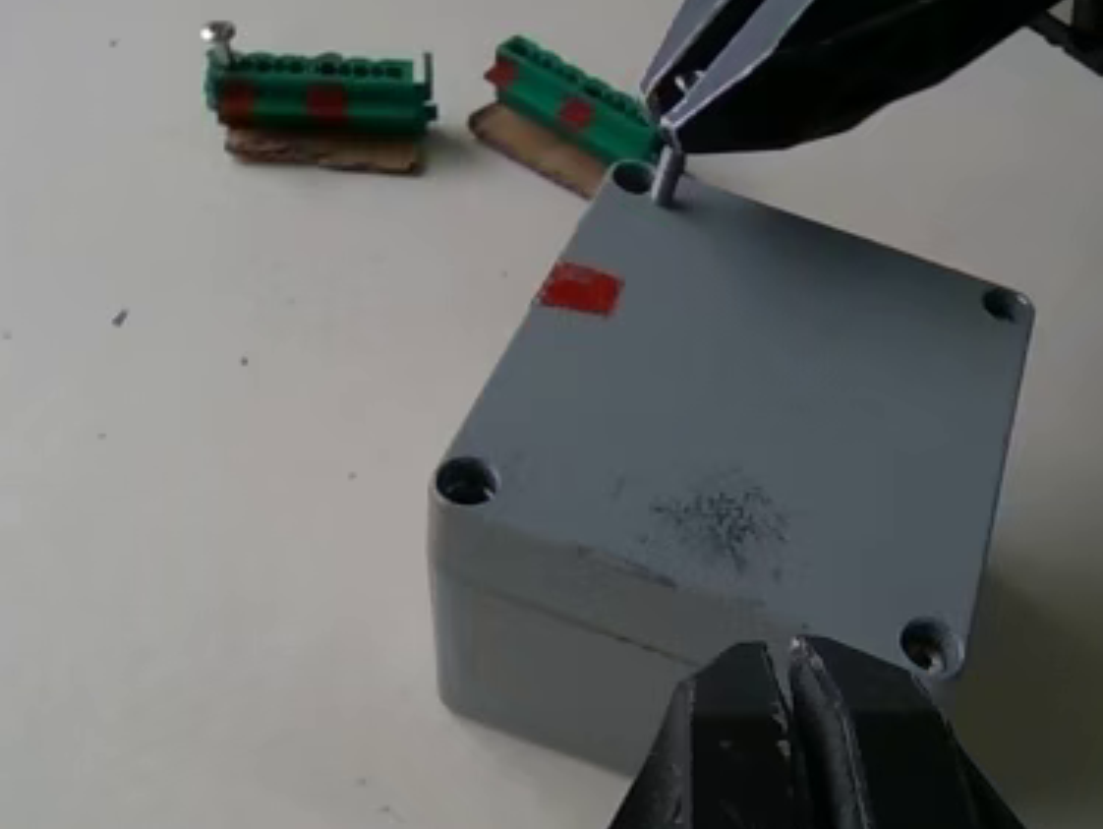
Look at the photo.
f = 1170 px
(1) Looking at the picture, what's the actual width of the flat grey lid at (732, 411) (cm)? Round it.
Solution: roughly 7 cm
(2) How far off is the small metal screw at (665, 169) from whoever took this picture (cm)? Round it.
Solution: roughly 18 cm
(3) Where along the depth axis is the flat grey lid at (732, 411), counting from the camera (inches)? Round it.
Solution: roughly 6 in
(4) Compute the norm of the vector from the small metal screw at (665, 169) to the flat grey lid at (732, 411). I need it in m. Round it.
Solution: roughly 0.04 m
